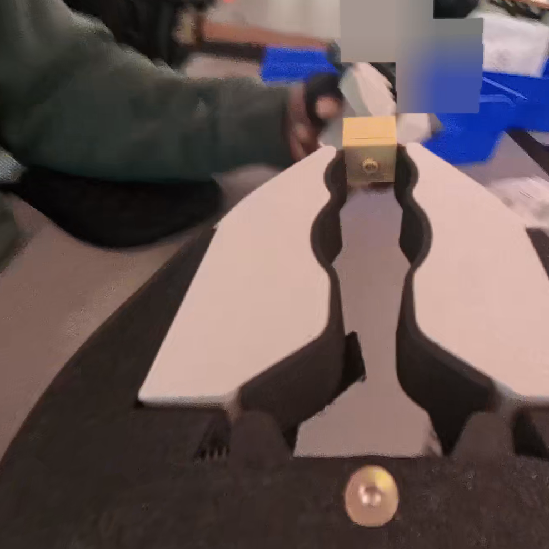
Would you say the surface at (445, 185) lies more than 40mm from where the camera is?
Yes.
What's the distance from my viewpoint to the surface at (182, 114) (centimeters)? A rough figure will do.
Approximately 39cm.
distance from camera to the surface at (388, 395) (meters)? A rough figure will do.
Approximately 0.29m.
